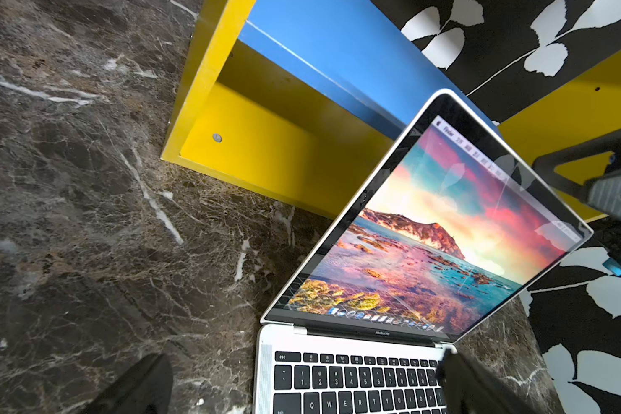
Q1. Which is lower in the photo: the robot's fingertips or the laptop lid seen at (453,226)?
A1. the robot's fingertips

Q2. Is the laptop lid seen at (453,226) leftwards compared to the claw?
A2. no

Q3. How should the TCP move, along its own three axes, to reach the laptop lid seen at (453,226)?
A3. 11.2 centimetres to the right, then 2.1 centimetres down, then 12.1 centimetres forward

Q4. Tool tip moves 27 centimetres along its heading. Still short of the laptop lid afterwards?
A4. no

